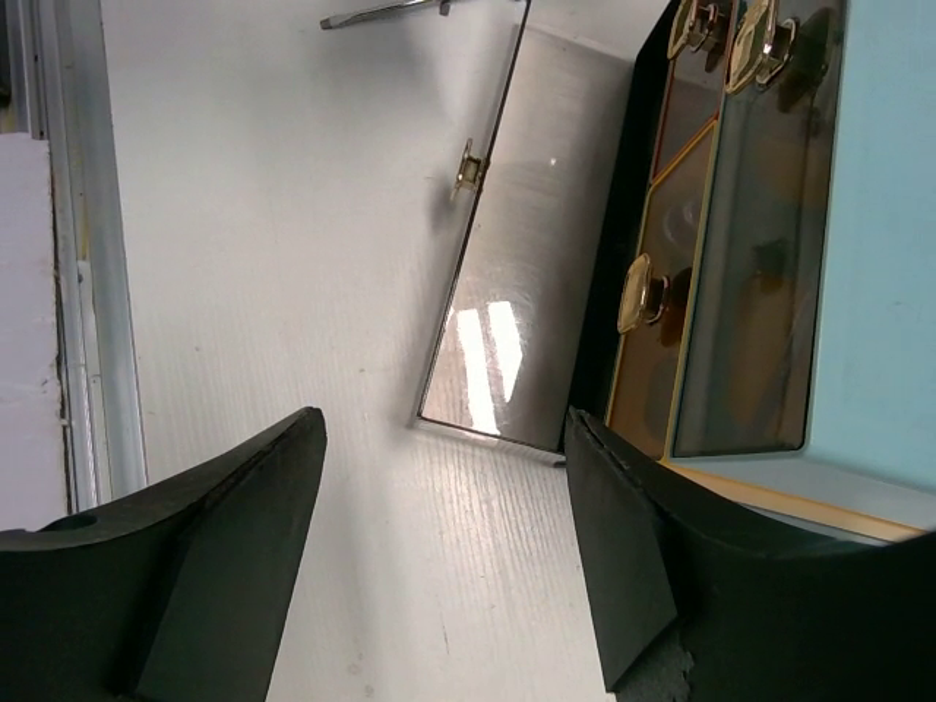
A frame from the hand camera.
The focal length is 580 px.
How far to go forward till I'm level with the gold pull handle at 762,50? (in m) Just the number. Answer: 0.143
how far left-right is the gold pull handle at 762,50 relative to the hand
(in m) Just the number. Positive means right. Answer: 0.115
